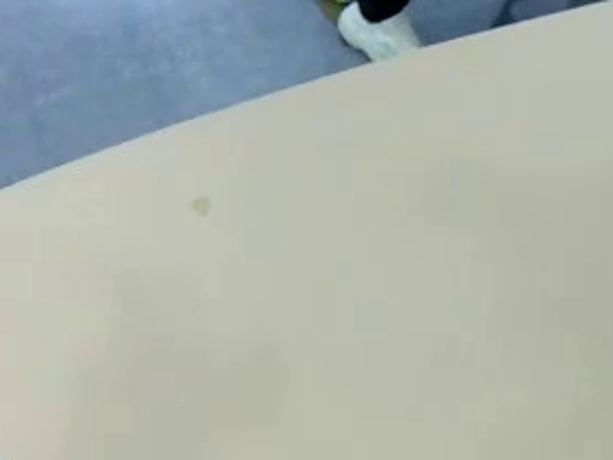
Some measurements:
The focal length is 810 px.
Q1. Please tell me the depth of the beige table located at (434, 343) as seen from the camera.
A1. 0.723 m.

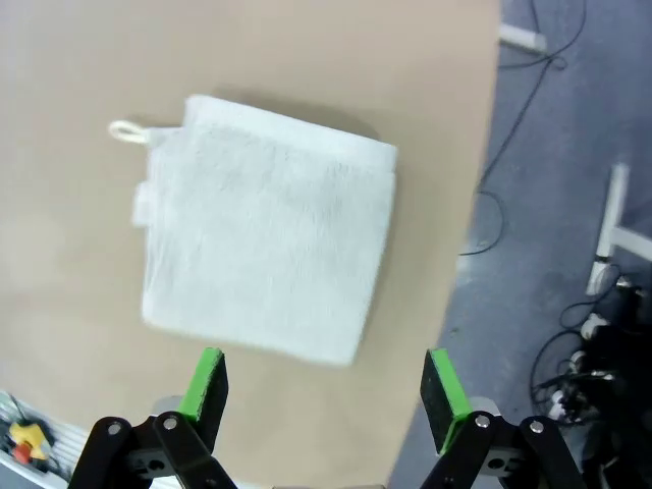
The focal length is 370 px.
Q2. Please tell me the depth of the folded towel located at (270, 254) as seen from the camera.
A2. 0.254 m.

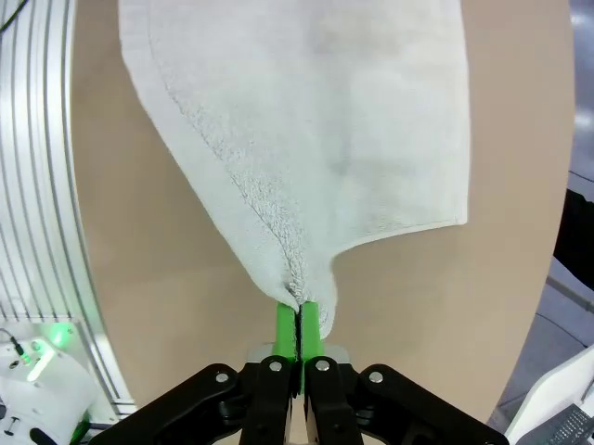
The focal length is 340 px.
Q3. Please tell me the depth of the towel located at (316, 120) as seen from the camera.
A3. 0.265 m.

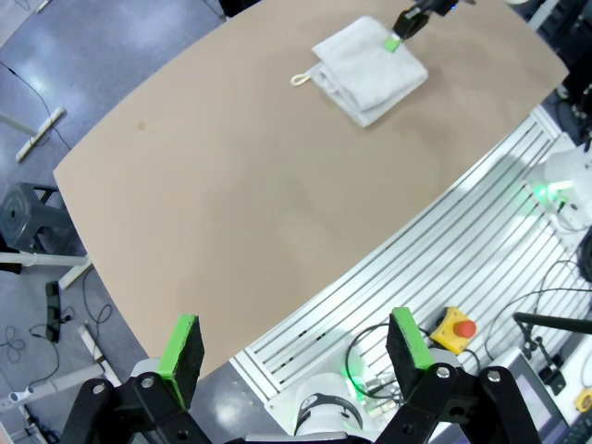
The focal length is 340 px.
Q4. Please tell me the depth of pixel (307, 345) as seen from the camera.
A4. 0.706 m.

